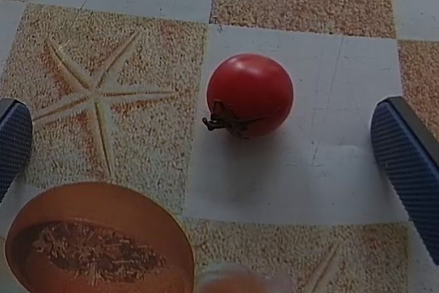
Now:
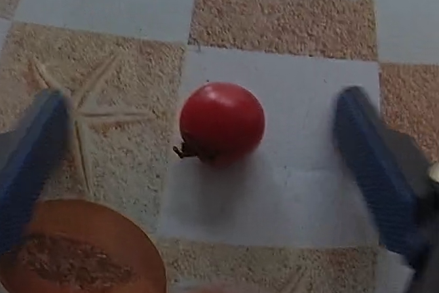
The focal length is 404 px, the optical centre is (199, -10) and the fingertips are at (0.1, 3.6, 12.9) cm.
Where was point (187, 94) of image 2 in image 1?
[213, 68]
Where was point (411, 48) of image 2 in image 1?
[427, 26]
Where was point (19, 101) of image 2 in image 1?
[35, 82]
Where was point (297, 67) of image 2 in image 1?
[319, 44]
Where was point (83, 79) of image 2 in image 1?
[102, 59]
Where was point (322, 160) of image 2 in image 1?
[349, 135]
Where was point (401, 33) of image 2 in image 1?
[416, 13]
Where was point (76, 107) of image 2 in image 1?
[96, 87]
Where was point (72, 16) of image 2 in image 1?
out of view
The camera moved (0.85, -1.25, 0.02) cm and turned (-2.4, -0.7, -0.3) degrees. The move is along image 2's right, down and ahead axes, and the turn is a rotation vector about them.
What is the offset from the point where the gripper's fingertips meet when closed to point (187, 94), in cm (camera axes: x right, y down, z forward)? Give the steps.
Match in image 1: (213, 68)
Lens distortion: small
With the camera's turn undone = (213, 68) rotated by (2.4, 0.7, 0.3) degrees = (217, 51)
Parallax in y = 51 - 94 = -43 px
Pixels from centre = 51 - (-10) = 61 px
Depth = (focal length * move down - pixels from centre * move ahead) / parallax = (404 * (-1.25) - 61 * 0.02) / (-43) = (-505 - 1.22) / (-43) = -506.22 / (-43) = 11.8 cm
Right of the camera = (x - centre x) * depth / focal length = (187 - 199) * 11.8 / 404 = -0.4 cm
Down from the camera = (y - centre y) * depth / focal length = (94 - (-10)) * 11.8 / 404 = 3.0 cm
Offset = (right, down, depth) - fingertips = (-0.4, 3.0, 11.8) - (0.1, 3.6, 12.9) = (-0.5, -0.6, -1.1) cm
If I closed now, would that point be between the fingertips? yes
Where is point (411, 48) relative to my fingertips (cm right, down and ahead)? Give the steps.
Match in image 1: (427, 26)
Lens distortion: large, but it has little effect on this depth
With the camera's turn undone = (427, 26) rotated by (2.4, 0.7, 0.3) degrees = (433, 10)
Parallax in y = 10 - 48 = -38 px
Pixels from centre = 10 - (-10) = 20 px
Depth = (focal length * move down - pixels from centre * move ahead) / parallax = (404 * (-1.25) - 20 * 0.02) / (-38) = (-505 - 0.4) / (-38) = -505.4 / (-38) = 13.3 cm
Right of the camera: about 7.8 cm
Down from the camera: about 2.1 cm
Offset = (right, down, depth) - fingertips = (7.8, 2.1, 13.3) - (0.1, 3.6, 12.9) = (7.7, -1.5, 0.4) cm
If I closed now, would that point be between the fingertips? no
